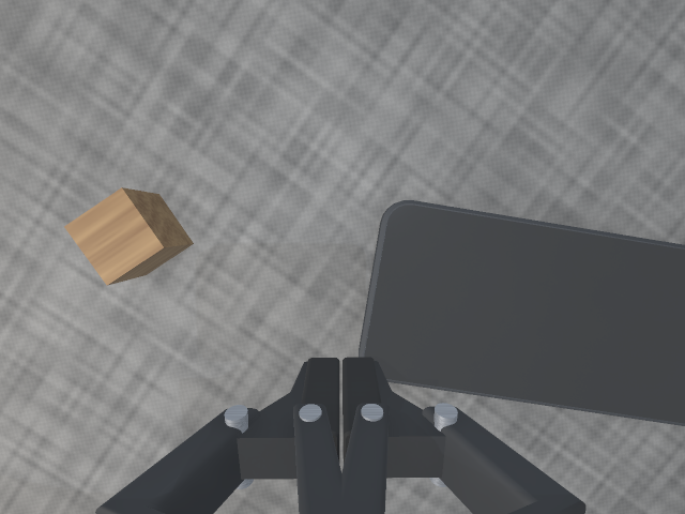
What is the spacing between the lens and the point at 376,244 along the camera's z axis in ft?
0.477

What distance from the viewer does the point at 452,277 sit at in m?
0.139

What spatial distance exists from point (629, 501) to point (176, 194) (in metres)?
0.248

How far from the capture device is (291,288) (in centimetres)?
14.7

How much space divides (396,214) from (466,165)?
3.8 cm

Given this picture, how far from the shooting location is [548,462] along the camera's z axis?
0.156 meters

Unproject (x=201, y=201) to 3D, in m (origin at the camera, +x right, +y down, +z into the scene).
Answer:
(-0.059, -0.023, 0.143)

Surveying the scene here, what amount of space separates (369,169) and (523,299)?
8.3 cm

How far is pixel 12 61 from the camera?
13.7 centimetres

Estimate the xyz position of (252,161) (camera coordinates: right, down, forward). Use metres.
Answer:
(-0.038, -0.040, 0.141)

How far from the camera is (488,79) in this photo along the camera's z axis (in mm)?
139

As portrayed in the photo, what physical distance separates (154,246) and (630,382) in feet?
0.651

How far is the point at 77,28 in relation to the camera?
0.445 ft

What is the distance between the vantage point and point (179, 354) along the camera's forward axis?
0.488 ft
